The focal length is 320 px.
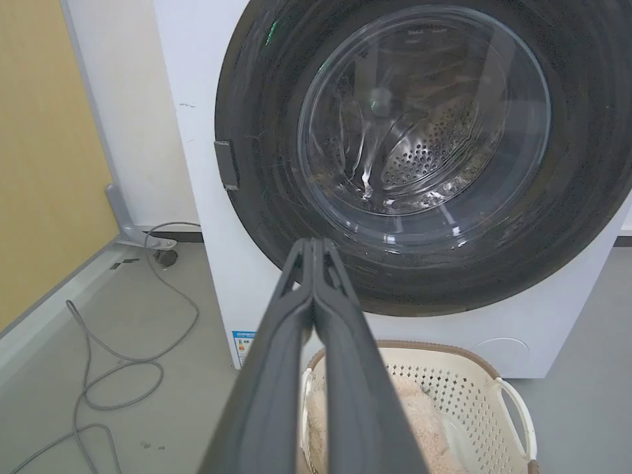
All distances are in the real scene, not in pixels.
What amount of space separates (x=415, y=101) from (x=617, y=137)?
0.23m

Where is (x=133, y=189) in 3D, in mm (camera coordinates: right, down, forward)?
(-604, -156, 1057)

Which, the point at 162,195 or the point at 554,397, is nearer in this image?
the point at 554,397

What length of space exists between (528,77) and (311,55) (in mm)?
254

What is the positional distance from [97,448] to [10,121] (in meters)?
0.71

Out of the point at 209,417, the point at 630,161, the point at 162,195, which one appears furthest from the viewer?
the point at 162,195

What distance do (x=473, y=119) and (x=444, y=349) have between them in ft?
1.21

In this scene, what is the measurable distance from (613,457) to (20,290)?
125.8cm

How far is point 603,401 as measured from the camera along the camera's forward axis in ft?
1.93

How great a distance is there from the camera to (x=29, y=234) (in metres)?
0.77

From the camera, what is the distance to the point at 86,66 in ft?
2.83

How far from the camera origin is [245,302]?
55.9 centimetres

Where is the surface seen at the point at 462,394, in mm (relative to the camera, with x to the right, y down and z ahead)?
(246, 265, 539)

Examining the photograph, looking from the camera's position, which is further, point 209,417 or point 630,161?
point 209,417

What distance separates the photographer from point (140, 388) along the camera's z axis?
676mm

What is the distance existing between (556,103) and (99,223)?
1135 millimetres

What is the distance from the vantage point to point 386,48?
366mm

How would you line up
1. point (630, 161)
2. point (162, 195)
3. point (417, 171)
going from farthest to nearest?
point (162, 195) > point (417, 171) > point (630, 161)

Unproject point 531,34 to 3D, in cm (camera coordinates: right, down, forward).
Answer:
(22.5, -21.2, 31.7)

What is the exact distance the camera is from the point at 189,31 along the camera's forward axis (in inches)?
13.95

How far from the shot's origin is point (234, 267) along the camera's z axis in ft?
1.71

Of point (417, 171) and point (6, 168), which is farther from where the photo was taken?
point (6, 168)

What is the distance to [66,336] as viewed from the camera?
32.04 inches
